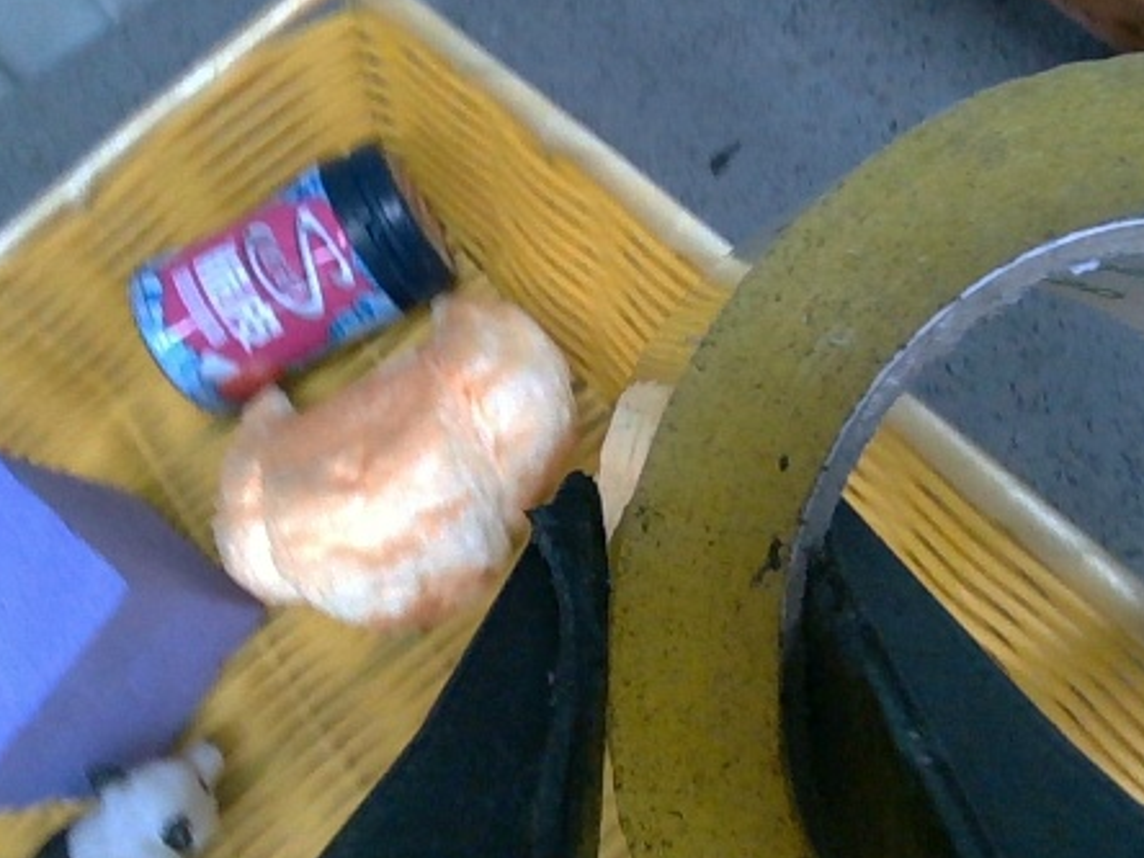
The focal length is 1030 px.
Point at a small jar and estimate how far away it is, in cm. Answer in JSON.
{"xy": [333, 258], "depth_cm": 26.1}
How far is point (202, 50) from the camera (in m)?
0.378
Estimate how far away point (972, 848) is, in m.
0.060
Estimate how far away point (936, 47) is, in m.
0.314
